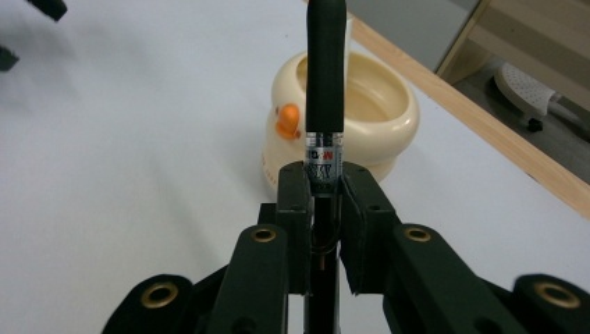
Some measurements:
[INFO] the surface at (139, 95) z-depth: 295 millimetres.
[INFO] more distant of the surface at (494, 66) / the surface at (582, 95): The surface at (494, 66).
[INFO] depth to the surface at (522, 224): 283 millimetres.
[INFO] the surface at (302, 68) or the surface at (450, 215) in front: The surface at (302, 68).
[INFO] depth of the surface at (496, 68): 1657 millimetres.
